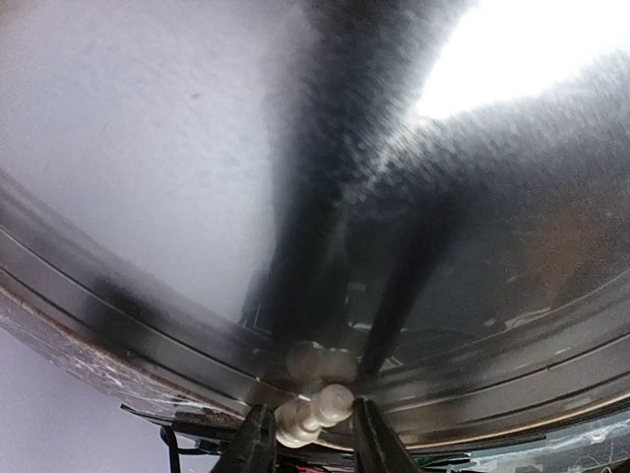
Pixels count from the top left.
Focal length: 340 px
distance, fingertips to the tray located at x=148, y=148	3.4 inches
